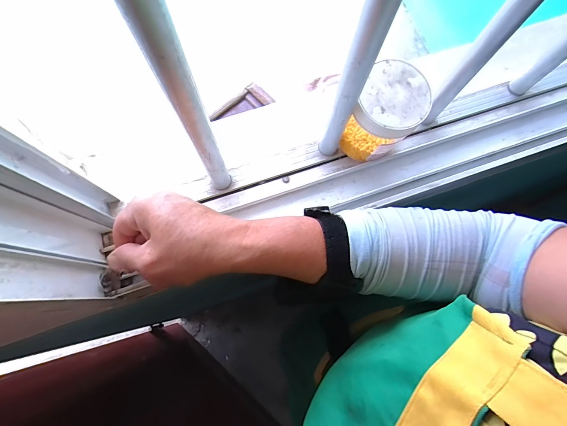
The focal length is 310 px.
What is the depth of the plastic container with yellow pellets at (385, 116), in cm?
29.5
